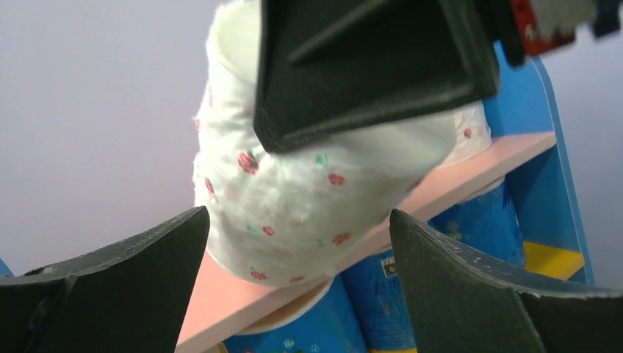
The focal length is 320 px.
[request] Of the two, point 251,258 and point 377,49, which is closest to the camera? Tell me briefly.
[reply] Point 377,49 is the nearer one.
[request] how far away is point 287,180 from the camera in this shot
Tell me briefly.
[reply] Close to 119 millimeters.
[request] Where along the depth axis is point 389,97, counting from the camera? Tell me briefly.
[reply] About 79 millimeters.
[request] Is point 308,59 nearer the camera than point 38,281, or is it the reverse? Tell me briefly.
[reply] Point 38,281.
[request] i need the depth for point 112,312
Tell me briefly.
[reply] I'd estimate 77 millimeters.
